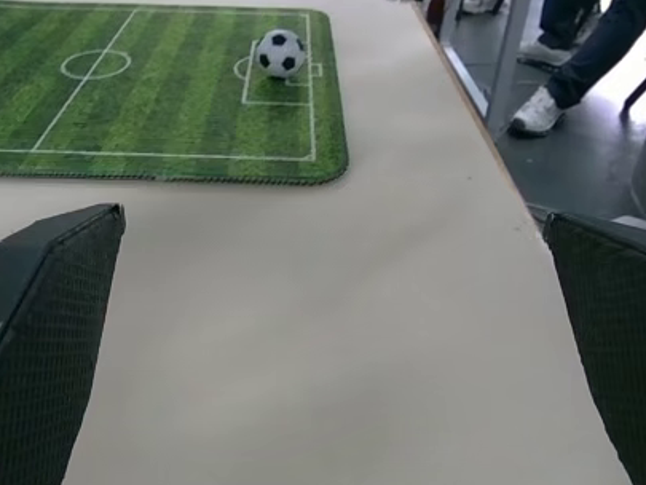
Do you know how wide the ball is?
Roughly 0.022 metres.
